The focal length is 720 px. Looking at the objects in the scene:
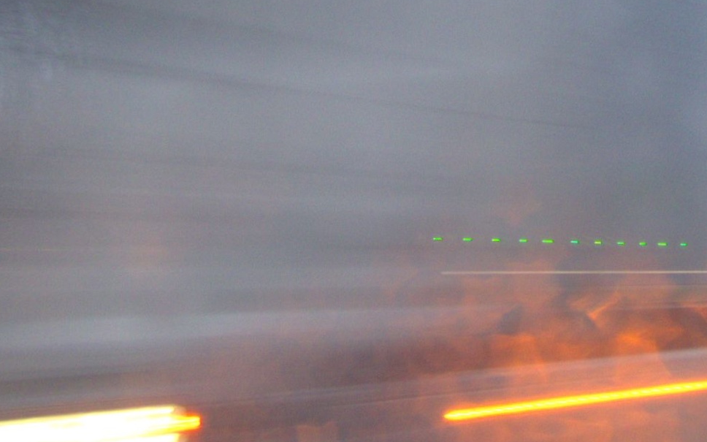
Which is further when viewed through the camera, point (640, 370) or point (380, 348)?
point (640, 370)

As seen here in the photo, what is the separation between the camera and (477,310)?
9.94 feet

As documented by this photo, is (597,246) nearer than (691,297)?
Yes

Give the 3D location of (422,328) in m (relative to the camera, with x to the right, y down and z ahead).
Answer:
(0.28, 0.42, 2.90)

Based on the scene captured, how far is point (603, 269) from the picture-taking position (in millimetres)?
3257

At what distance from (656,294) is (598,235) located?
474 millimetres

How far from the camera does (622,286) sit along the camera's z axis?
3312mm

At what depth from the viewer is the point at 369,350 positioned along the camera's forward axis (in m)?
2.80

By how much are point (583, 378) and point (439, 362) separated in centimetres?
85

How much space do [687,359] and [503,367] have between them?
1.35m

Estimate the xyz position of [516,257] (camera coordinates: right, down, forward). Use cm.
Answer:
(71, 15, 308)

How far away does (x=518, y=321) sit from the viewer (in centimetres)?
301

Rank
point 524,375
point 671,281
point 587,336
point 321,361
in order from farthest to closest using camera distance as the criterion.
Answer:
point 671,281
point 587,336
point 524,375
point 321,361

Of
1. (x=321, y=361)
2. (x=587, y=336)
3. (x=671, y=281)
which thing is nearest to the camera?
(x=321, y=361)

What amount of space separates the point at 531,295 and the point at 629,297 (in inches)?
21.9

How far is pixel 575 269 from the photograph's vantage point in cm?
317

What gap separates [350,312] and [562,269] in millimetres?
1016

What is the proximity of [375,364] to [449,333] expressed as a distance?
0.36m

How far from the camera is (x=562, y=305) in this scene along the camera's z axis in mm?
3179

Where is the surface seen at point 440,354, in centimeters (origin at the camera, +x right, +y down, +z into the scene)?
(35, 52, 288)

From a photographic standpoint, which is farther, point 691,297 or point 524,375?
point 691,297

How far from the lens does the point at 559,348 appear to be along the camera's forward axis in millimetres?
3130

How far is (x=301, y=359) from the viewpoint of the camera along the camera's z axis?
269 cm
